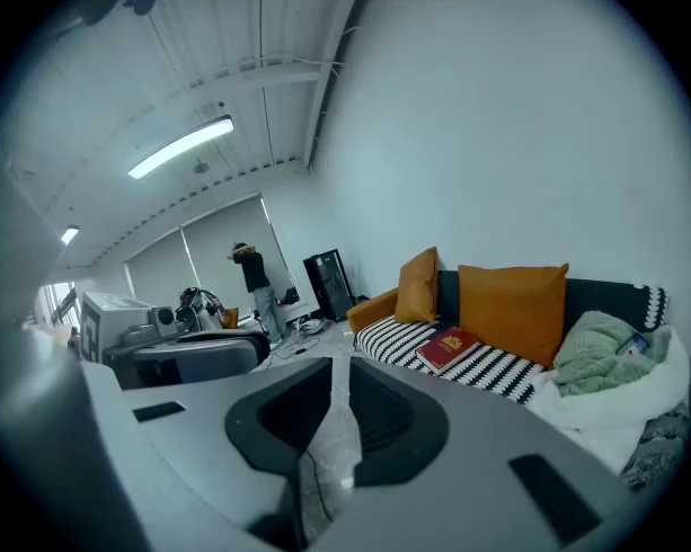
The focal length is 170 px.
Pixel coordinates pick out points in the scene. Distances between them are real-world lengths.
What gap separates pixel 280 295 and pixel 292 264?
2.087ft

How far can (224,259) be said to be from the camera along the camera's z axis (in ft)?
8.645

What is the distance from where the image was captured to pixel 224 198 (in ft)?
8.106

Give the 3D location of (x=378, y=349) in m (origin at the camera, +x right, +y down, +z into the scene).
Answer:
(0.203, 0.461, 1.004)

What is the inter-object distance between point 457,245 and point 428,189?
393mm

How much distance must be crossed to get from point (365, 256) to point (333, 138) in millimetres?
1560

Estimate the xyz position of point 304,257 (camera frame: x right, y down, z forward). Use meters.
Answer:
(-0.701, -0.322, 2.892)

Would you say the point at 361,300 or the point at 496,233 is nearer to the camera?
the point at 496,233

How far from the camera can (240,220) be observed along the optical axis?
2.667m

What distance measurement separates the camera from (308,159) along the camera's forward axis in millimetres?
2565

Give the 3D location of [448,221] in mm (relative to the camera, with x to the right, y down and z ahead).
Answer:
(627, -336, 926)

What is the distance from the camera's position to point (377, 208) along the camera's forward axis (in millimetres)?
1583

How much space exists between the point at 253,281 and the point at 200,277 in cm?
134.4

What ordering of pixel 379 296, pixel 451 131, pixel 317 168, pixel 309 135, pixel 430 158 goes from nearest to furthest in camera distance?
pixel 451 131 → pixel 430 158 → pixel 379 296 → pixel 309 135 → pixel 317 168

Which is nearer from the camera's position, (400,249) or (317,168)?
(400,249)

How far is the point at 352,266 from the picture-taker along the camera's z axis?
2.852 metres

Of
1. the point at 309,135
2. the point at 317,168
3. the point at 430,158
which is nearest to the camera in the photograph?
the point at 430,158

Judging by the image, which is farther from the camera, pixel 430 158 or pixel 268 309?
pixel 268 309

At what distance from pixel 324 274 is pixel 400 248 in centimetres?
120.0

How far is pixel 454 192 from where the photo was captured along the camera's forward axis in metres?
0.799

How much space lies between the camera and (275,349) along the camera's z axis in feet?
7.103

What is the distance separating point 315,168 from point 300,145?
0.459 metres

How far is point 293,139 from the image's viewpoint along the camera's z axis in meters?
2.127
